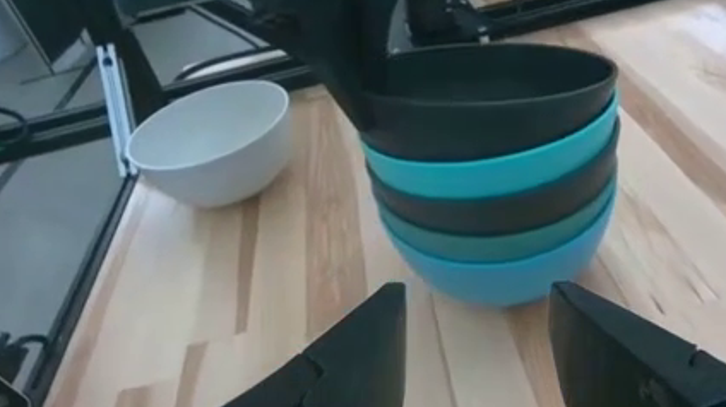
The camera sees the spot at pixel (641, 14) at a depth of 26 in.
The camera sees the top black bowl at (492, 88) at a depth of 14 in.
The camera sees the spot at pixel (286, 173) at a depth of 22 in.
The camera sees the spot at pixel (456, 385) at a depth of 13 in.
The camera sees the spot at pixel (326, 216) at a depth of 19 in.
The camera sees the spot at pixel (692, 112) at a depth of 19 in.
